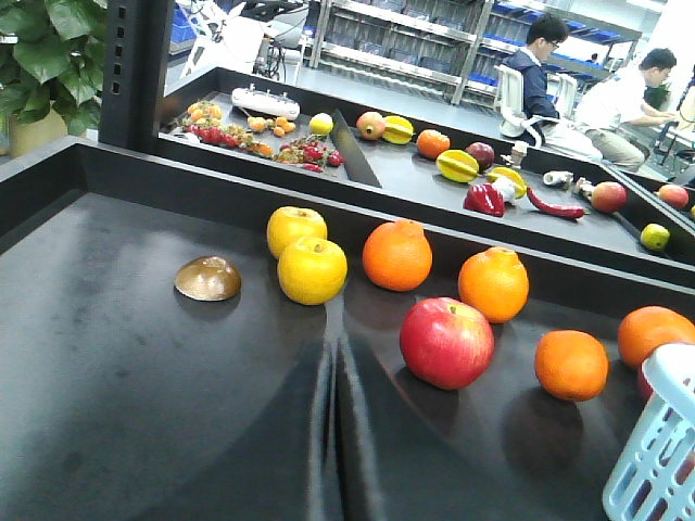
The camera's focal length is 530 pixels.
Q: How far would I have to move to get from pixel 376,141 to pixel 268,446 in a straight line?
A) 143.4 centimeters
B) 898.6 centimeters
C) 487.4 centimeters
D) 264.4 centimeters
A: A
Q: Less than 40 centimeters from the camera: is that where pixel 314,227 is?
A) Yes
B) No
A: B
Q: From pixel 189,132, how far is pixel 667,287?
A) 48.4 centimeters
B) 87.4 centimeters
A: B
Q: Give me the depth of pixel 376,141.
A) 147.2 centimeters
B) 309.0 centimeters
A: A
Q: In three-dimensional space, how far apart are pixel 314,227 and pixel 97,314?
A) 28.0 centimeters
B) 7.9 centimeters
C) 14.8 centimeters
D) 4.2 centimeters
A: A
